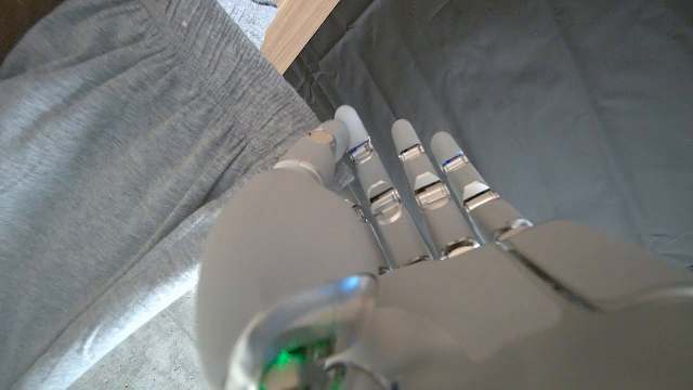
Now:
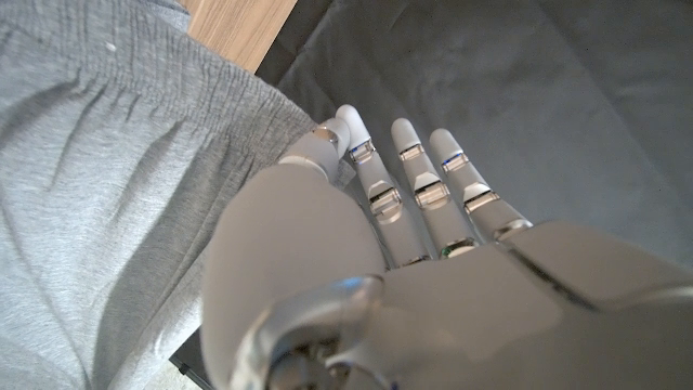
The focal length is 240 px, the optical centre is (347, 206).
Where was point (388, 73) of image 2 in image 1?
[421, 59]
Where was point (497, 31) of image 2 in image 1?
[516, 37]
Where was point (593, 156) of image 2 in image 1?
[574, 151]
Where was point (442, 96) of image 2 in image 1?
[462, 86]
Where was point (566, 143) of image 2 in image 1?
[555, 138]
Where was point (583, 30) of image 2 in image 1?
[586, 47]
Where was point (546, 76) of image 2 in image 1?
[549, 81]
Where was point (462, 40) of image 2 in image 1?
[487, 40]
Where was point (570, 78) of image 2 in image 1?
[568, 85]
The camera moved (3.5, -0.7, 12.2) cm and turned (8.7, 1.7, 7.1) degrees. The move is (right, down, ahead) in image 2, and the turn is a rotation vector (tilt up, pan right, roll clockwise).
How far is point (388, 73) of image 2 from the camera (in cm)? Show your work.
Same point in image 1: (421, 59)
Lens distortion: small, but non-square pixels can throw off triangulation
Estimated depth ≈ 39.5 cm
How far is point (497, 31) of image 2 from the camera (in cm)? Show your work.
Same point in image 1: (516, 37)
Lens distortion: small, but non-square pixels can throw off triangulation
Estimated depth ≈ 35.0 cm
